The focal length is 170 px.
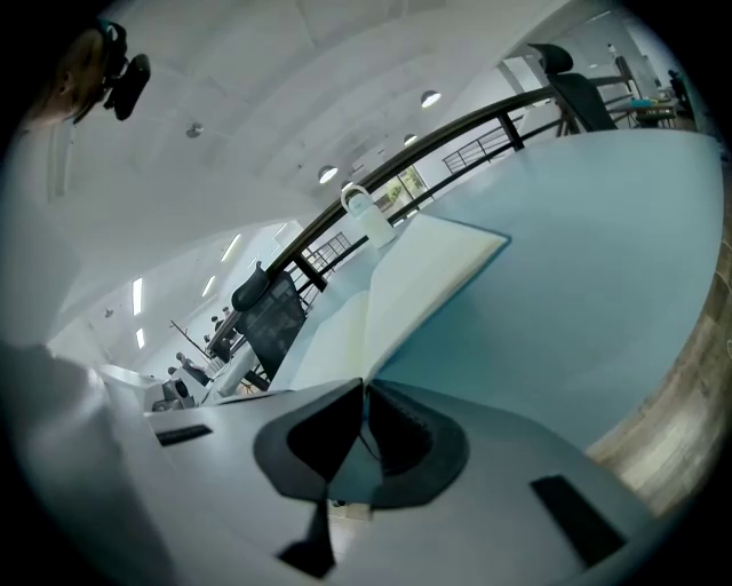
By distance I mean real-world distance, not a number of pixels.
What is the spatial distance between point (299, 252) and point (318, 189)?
5835 millimetres

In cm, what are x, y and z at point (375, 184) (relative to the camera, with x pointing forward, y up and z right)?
(72.4, 50.4, 3.3)

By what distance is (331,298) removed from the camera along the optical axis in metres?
0.48

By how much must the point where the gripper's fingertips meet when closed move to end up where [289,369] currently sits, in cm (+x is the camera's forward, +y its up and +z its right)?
(18.7, -8.9, -14.1)

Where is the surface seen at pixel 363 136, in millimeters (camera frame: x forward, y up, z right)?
(4319, 4918, -168)

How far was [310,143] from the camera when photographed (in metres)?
3.42

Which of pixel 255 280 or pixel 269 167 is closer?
pixel 255 280

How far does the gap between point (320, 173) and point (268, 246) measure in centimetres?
289.1

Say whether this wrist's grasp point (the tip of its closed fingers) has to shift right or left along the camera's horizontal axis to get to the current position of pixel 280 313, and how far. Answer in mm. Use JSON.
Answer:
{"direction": "left", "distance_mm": 447}

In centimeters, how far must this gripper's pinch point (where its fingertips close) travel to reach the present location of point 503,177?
60.2

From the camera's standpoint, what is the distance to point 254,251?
4.81 metres

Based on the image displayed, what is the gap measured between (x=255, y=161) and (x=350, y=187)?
415.9cm

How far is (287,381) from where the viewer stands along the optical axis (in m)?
0.25

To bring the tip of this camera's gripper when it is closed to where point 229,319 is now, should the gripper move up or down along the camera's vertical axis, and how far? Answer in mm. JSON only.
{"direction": "down", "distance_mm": 158}

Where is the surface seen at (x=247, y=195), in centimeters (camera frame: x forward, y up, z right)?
(280.0, 199.4, -244.8)

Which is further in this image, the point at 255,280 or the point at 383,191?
the point at 383,191

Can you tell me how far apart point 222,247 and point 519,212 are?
5.83 metres

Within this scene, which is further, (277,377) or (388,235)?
(388,235)

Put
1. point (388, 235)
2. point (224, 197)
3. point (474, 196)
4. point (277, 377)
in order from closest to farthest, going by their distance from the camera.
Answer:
point (277, 377)
point (474, 196)
point (388, 235)
point (224, 197)

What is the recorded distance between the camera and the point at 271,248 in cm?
488.4

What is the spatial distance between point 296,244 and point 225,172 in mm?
3561

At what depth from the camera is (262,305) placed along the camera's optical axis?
866mm

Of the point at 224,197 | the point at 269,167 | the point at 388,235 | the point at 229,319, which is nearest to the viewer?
the point at 388,235

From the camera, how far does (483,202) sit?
1.054 ft

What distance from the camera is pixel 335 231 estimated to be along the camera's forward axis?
260.16 inches

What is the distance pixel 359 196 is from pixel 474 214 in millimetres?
329

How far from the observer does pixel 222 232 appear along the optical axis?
6.911 ft
